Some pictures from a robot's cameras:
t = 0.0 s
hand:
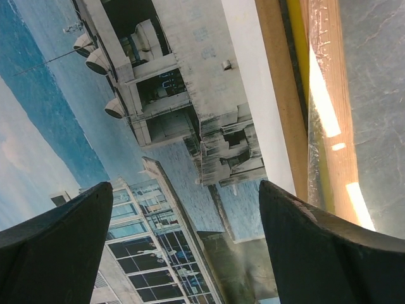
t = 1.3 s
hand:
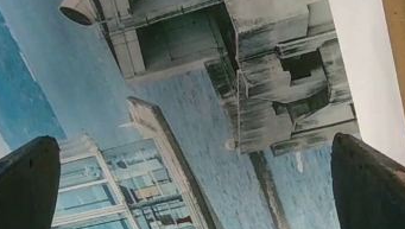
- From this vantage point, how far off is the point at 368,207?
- 11.7 cm.
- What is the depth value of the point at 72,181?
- 18.6 cm.
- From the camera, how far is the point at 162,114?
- 16.9 cm.
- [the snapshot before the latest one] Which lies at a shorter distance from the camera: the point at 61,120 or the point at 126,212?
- The point at 61,120.
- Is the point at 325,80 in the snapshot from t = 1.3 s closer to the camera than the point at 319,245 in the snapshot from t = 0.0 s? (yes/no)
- No.
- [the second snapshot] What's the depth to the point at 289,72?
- 15.8 cm.
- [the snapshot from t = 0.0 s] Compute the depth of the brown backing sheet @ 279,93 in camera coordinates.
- 14.6 cm.
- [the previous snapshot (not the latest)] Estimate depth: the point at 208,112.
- 15.2 cm.
